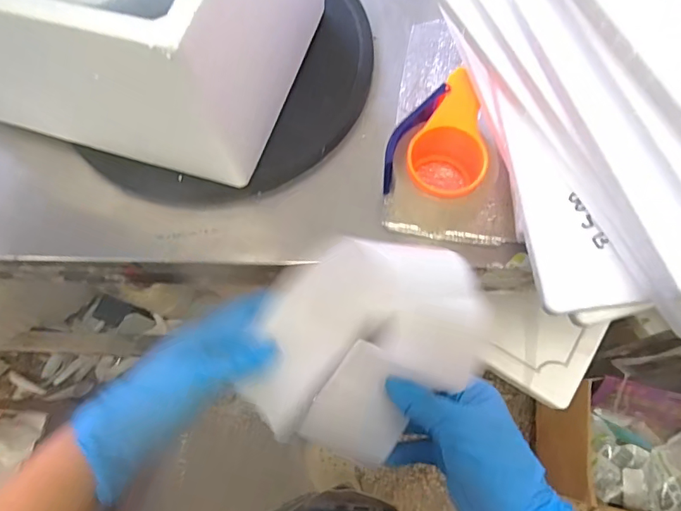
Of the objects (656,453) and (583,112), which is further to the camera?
(656,453)

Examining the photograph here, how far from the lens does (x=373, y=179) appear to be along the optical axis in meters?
0.546

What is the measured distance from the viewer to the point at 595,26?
0.985 ft

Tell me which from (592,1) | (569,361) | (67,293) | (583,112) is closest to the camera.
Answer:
(592,1)

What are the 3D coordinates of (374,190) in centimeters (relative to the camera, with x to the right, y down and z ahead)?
(3.9, -7.3, 54.2)

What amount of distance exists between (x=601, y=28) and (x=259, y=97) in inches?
12.60

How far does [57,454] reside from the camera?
0.956 ft

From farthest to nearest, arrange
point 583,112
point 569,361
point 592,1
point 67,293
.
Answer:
1. point 67,293
2. point 569,361
3. point 583,112
4. point 592,1

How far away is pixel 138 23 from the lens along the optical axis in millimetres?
344

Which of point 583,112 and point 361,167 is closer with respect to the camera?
point 583,112

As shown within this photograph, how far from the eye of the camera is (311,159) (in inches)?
21.98

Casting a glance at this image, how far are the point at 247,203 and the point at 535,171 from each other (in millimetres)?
300

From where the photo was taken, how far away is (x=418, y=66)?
59.9 cm

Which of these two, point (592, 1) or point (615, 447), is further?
point (615, 447)

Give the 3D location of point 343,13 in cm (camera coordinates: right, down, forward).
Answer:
(0.4, -30.4, 60.6)

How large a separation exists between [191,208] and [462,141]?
0.301m

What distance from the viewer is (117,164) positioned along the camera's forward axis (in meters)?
0.556

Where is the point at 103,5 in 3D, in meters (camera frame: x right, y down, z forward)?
(-0.172, -0.182, 0.351)

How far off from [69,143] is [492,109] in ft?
1.529

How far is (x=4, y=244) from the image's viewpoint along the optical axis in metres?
0.552

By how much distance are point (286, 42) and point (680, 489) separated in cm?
100.6

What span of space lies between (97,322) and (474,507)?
1.242 metres

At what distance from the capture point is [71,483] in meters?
0.294
